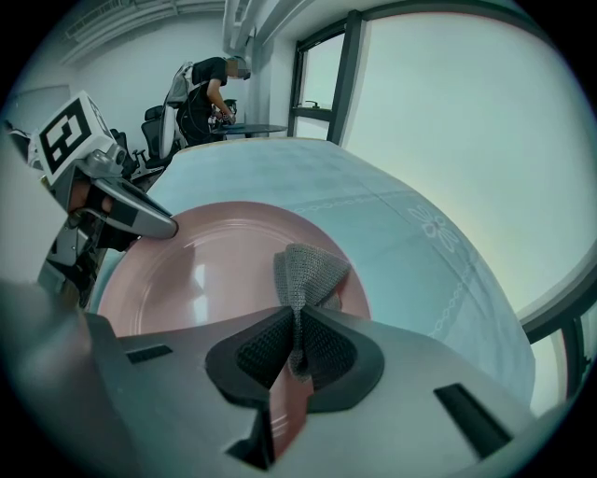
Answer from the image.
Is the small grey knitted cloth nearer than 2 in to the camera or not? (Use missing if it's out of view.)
no
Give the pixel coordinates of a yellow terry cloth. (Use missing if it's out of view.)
missing
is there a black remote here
no
